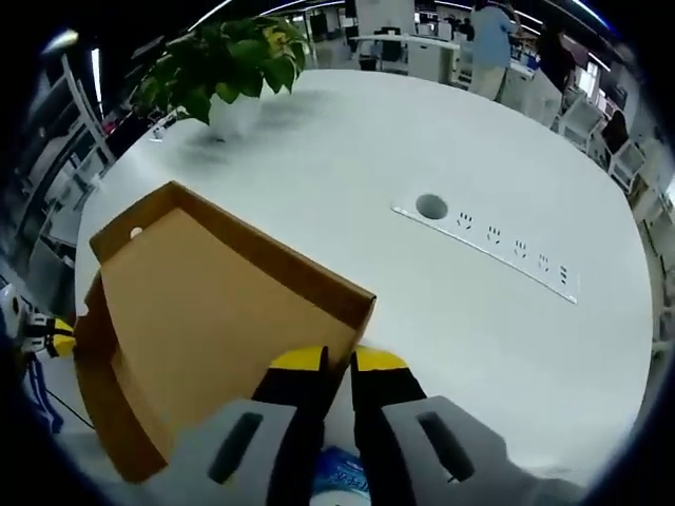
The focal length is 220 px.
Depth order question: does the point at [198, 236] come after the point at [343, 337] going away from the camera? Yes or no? Yes.
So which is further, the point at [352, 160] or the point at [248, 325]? The point at [352, 160].
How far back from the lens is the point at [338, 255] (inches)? 9.2 inches.
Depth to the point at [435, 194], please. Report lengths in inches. 10.4 inches.
